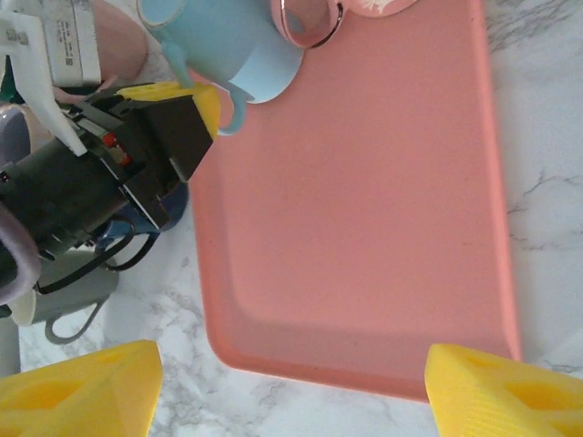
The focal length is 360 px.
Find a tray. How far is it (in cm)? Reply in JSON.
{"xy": [352, 245], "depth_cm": 27.8}
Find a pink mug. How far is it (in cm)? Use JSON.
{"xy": [324, 27], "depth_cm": 27.5}
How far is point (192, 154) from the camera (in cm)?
24.3
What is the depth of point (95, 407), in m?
0.065
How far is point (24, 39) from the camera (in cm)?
16.6
